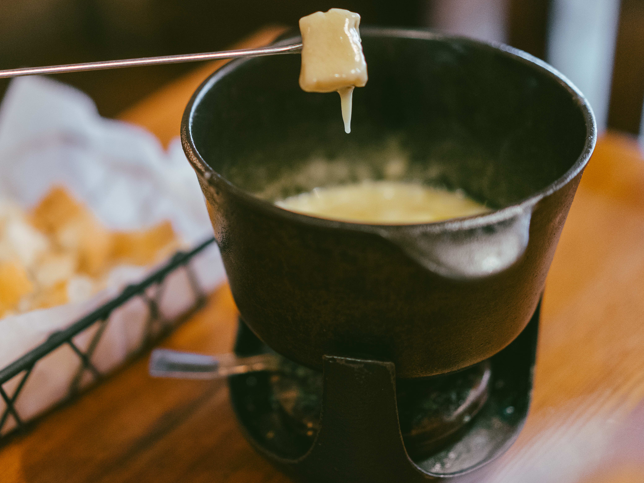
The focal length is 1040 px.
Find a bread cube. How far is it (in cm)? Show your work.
Pixel: (332, 51)
Edges: (331, 91), (332, 9)
Apparent size = √((332 − 331)² + (91 − 9)²) = 82 px
Actual size ≈ 3.7 cm
Distance from the camera = focal length × actual size / apparent size = 1040 × 3.7 / 82 = 46.9 cm
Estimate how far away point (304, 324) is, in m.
0.417
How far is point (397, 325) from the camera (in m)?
0.401
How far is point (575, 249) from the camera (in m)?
0.615
